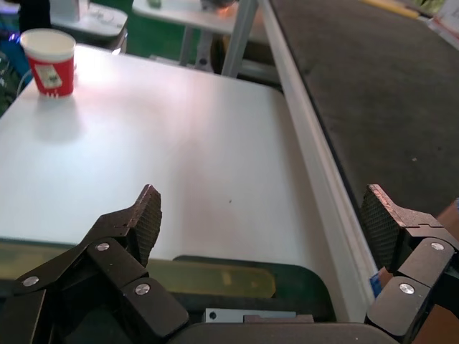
The distance between the lens and the white table located at 149,143 is 0.585m.
The camera's distance to the red paper cup located at 51,60 comes out to 0.546m.
In real life, the red paper cup located at 51,60 is about 0.123m long.
